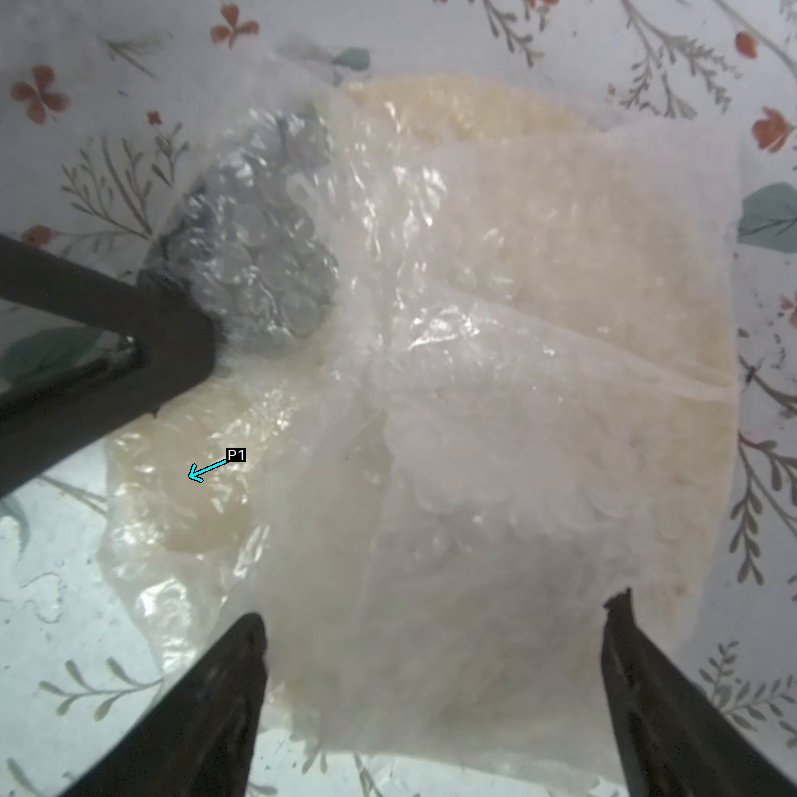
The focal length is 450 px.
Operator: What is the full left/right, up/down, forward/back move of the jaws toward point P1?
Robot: left: 6.8 cm, up: 1.4 cm, forward: 3.6 cm
